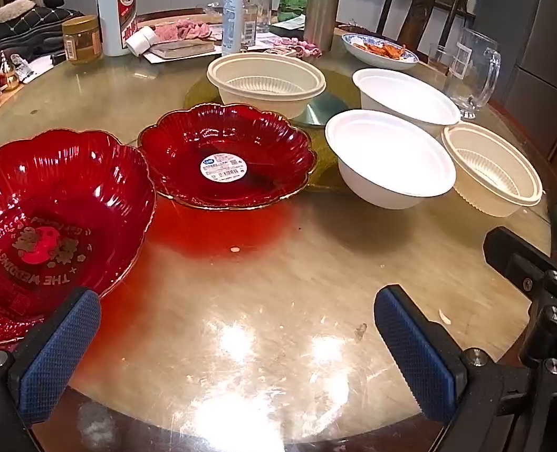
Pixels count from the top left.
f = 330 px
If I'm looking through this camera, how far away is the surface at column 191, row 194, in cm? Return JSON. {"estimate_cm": 26.5}
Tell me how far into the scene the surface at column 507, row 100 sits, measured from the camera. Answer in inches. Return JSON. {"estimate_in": 47.3}
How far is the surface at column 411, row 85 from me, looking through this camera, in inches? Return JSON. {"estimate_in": 16.8}
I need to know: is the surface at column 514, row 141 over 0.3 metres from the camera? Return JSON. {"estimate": true}
